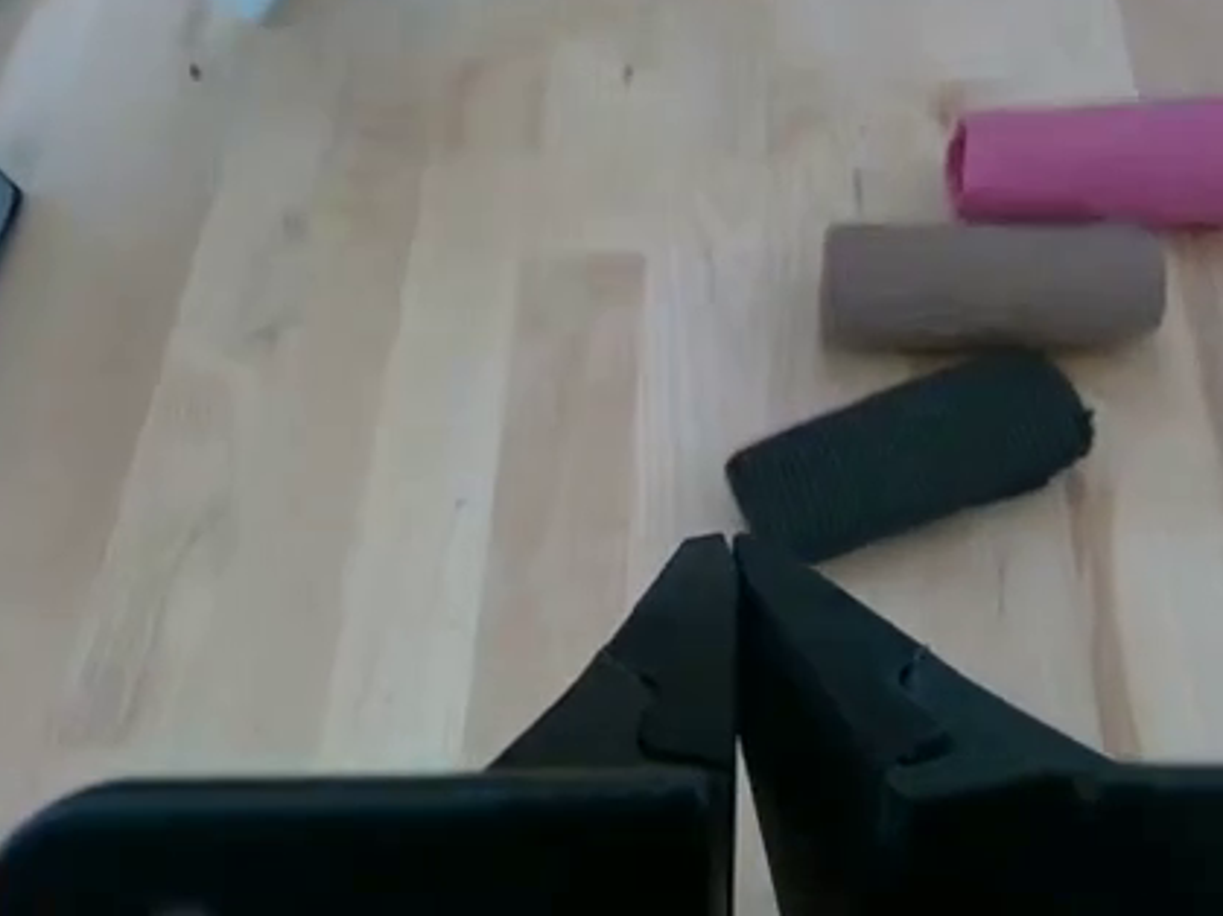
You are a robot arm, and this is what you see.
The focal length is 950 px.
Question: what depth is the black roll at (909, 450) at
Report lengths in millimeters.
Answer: approx. 278 mm

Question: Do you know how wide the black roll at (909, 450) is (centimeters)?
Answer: approx. 4.2 cm

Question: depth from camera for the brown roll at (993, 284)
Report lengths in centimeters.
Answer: approx. 29.7 cm

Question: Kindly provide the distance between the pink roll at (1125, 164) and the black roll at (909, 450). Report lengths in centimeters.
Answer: approx. 12.6 cm

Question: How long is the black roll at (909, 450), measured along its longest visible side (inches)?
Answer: approx. 4.2 in

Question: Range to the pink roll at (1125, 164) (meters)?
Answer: approx. 0.308 m

